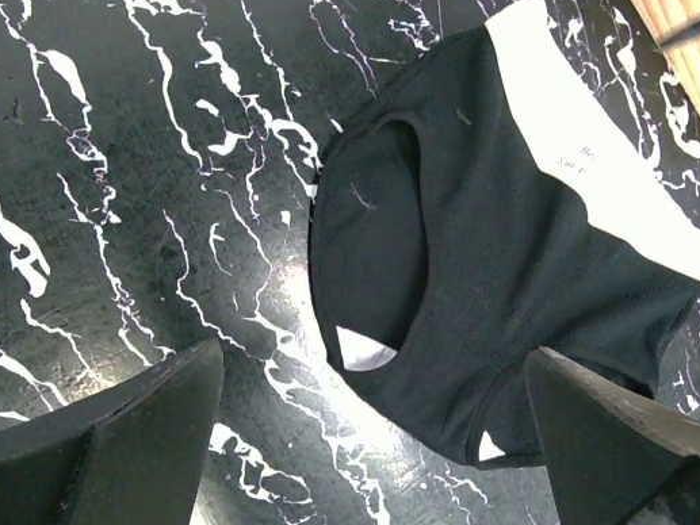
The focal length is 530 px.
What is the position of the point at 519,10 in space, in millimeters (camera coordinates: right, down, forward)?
(108, -161, 338)

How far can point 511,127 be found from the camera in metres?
0.33

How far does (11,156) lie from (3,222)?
0.101 ft

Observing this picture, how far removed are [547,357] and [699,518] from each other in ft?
0.23

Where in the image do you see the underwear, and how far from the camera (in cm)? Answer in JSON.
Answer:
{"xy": [490, 275], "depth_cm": 32.4}

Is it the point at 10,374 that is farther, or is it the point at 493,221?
the point at 493,221

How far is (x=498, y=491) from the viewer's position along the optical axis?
1.048 ft

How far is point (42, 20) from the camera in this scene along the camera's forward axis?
26.0cm

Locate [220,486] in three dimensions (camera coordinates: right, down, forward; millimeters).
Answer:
(-67, 116, 271)

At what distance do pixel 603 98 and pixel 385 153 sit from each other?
0.17 m

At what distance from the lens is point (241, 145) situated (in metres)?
0.28

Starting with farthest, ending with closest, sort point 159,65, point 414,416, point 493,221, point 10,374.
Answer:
1. point 493,221
2. point 414,416
3. point 159,65
4. point 10,374

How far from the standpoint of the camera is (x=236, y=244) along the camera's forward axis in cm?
28.0

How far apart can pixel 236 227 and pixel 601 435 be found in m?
0.22

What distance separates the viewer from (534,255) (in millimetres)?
333

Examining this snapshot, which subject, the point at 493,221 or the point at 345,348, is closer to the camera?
the point at 345,348

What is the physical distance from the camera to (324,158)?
297 mm

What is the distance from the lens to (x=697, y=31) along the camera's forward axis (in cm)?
21.2
